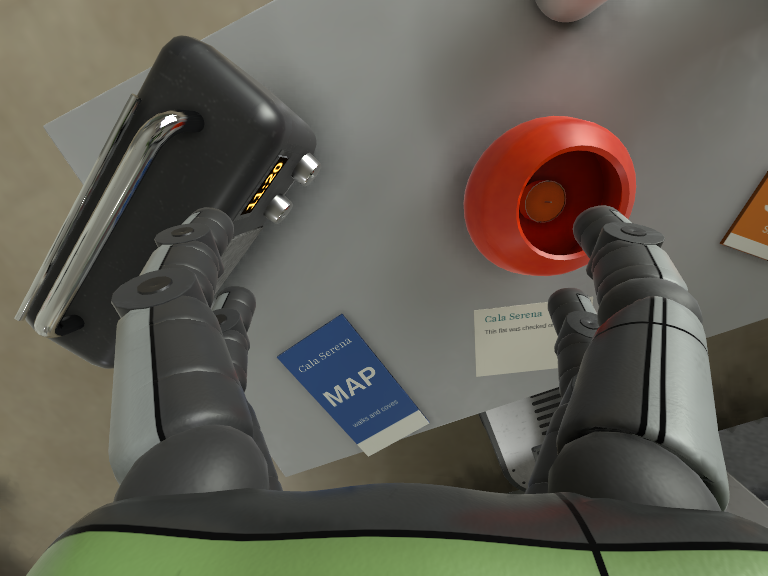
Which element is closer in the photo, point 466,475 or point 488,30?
point 488,30

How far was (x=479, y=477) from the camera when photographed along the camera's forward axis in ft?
3.610

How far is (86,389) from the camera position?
97.9 cm

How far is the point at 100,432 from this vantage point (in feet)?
3.389

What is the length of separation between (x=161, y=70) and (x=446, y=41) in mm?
256

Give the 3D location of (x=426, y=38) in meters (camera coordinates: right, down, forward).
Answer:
(0.042, -0.245, 0.313)

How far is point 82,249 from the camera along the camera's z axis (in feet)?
0.619

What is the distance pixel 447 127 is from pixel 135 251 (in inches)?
12.00

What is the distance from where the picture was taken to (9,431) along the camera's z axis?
1031mm

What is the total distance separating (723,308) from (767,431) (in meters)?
0.758

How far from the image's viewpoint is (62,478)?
1097 mm

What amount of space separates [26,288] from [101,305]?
3.265 feet

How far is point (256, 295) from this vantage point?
400 mm

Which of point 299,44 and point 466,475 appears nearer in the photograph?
point 299,44

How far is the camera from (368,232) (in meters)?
0.375

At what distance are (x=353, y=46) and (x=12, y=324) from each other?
1233mm

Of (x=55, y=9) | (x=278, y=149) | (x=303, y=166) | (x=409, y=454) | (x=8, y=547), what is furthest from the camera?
(x=8, y=547)

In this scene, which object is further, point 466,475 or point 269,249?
point 466,475

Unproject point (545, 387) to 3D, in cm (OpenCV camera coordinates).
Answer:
(22.6, 13.9, 44.6)

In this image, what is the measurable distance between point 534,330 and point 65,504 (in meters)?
1.676

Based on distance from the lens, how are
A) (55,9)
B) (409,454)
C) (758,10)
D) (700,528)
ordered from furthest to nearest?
(409,454) > (55,9) > (758,10) > (700,528)

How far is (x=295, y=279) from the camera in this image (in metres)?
0.394

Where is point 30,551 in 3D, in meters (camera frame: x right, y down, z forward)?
(-1.350, 1.006, 1.218)
